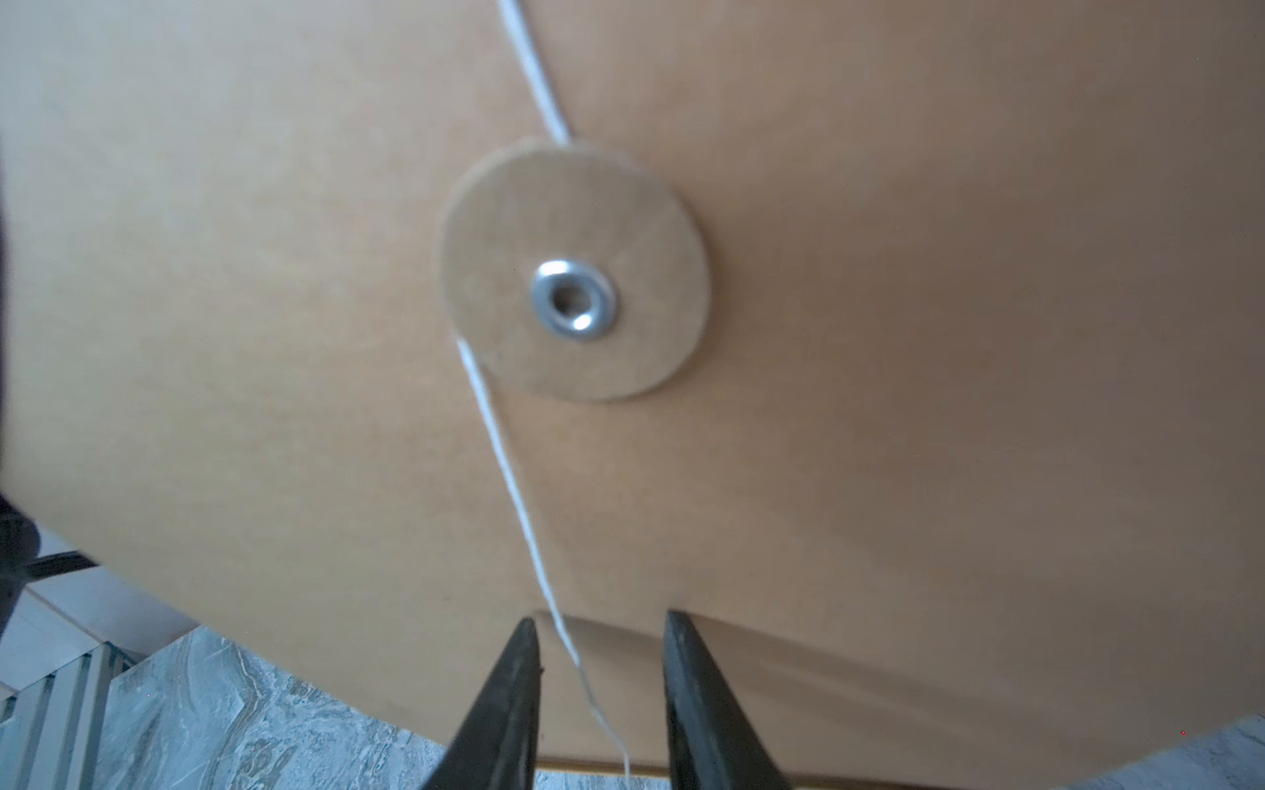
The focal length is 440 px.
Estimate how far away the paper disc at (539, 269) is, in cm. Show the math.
Physical span ≈ 3.3 cm
Opposite edges: (438, 261), (709, 283)
Span in the image = √((709 - 438)² + (283 - 261)²) = 272 px
Distance = focal length · physical span / span in the image = 440 · 3.3 / 272 = 5.3 cm
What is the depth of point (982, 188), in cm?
4.5
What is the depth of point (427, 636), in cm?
11.9
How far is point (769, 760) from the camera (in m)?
0.06
